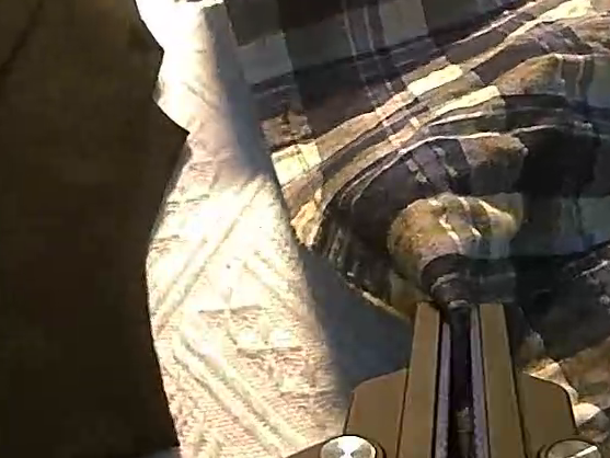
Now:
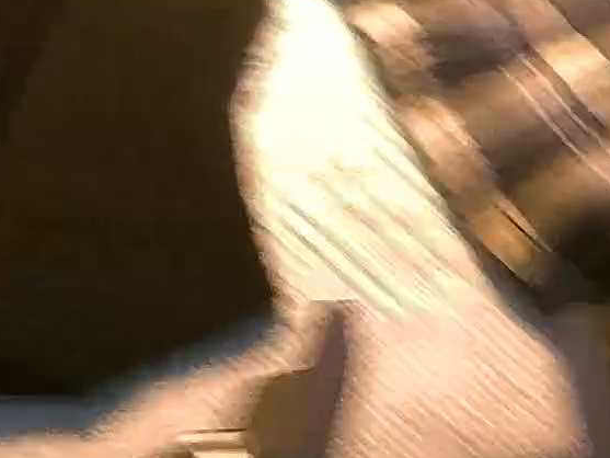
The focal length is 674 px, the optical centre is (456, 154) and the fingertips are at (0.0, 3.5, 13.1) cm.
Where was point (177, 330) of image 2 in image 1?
out of view
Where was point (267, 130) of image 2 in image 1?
[173, 270]
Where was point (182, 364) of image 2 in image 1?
out of view
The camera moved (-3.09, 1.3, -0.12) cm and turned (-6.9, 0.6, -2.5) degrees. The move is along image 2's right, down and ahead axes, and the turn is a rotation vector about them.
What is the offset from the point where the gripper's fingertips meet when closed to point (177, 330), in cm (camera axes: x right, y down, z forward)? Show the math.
Same point in image 1: out of view, so can't triangulate
Estimated depth ≈ 14.0 cm
Right of the camera ≈ -6.3 cm
Down from the camera ≈ 4.0 cm
Offset = (right, down, depth) − fingertips = (-6.3, 4.0, 14.0) − (0.0, 3.5, 13.1) = (-6.3, 0.5, 0.9) cm
Would closing now pinch that exact spot? no
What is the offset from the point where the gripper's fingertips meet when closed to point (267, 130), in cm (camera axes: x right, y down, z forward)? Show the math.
Same point in image 1: (173, 270)
Lens distortion: too large to triangulate
Estimated depth ≈ 17.9 cm
Right of the camera ≈ -5.2 cm
Down from the camera ≈ -0.6 cm
Offset = (right, down, depth) − fingertips = (-5.2, -0.6, 17.9) − (0.0, 3.5, 13.1) = (-5.2, -4.1, 4.8) cm
Would closing now pinch that exact spot? no
